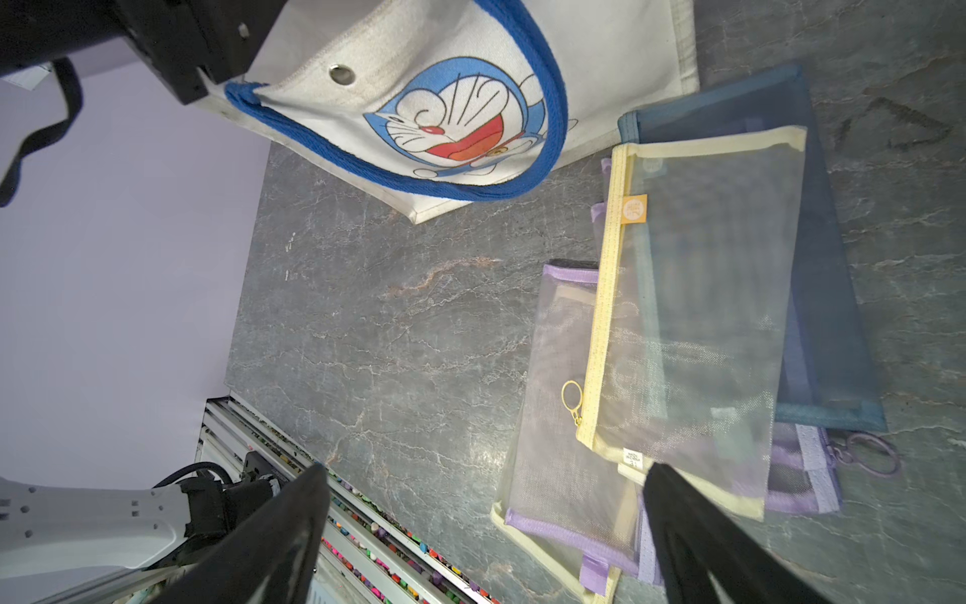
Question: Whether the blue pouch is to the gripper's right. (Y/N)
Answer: Y

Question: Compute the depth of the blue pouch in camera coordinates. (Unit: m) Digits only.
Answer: 0.212

